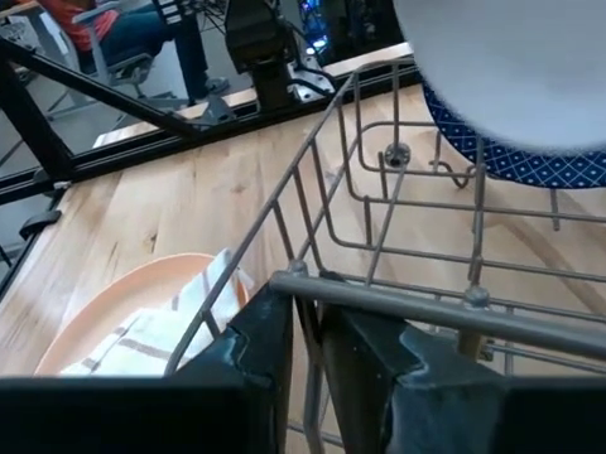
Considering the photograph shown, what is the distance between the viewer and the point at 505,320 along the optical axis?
0.268 ft

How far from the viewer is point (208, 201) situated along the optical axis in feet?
1.646

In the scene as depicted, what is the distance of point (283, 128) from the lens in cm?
61.2

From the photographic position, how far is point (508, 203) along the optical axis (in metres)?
0.383

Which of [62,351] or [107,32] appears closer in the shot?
[62,351]

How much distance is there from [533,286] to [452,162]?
0.181 m

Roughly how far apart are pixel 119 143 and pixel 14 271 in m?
0.268

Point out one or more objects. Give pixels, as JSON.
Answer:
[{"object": "blue plate", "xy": [566, 160]}]

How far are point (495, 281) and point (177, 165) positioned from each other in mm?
448

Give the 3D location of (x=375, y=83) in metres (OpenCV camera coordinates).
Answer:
(0.107, -0.216, 0.627)

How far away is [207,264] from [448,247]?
0.218 meters

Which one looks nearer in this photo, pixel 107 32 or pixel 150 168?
pixel 150 168

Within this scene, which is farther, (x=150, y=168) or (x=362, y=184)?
(x=150, y=168)

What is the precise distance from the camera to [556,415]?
3.7 centimetres

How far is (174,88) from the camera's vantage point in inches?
110.48

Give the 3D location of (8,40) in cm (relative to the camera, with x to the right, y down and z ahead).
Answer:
(-39.4, -25.0, 50.3)

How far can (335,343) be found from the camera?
0.091 meters

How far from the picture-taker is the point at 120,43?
2.261 meters
